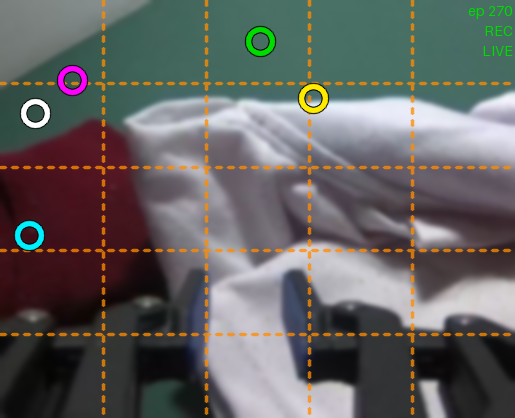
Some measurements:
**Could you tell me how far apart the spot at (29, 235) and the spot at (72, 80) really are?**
28.1 cm

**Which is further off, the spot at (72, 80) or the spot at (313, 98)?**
The spot at (72, 80)

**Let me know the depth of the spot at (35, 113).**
46.5 cm

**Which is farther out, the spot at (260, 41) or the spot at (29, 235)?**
The spot at (260, 41)

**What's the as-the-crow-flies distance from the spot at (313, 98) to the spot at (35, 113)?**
27.2 cm

